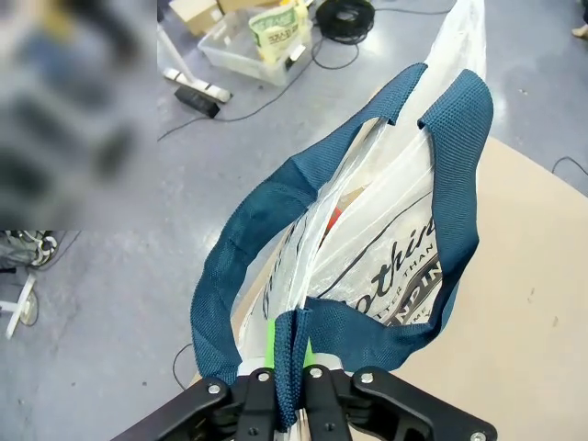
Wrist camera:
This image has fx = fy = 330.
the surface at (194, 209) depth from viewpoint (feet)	4.4
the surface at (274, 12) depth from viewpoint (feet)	3.8
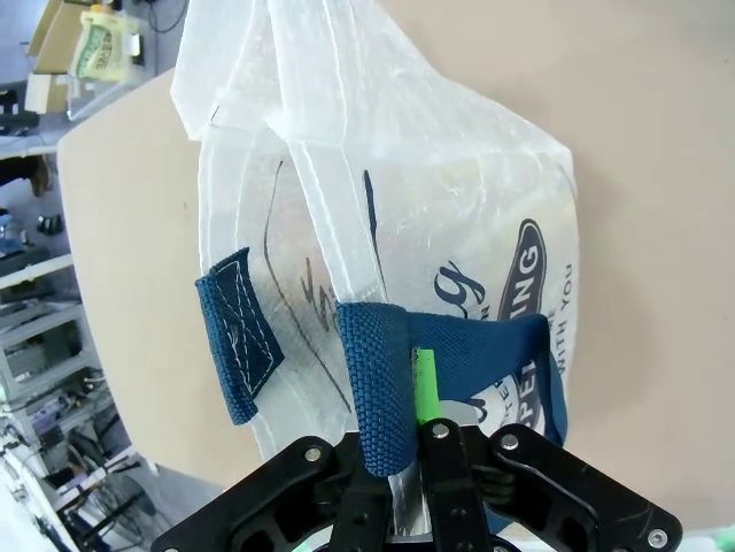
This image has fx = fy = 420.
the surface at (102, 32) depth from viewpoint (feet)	3.5
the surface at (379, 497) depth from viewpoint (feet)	0.3
